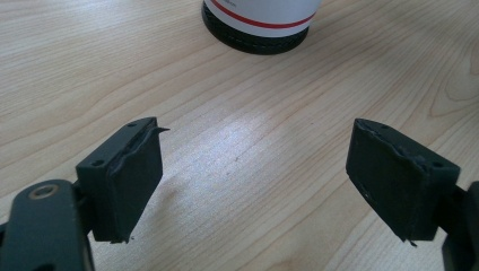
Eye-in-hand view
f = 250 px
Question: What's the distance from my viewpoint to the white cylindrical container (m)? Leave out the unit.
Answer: 0.155

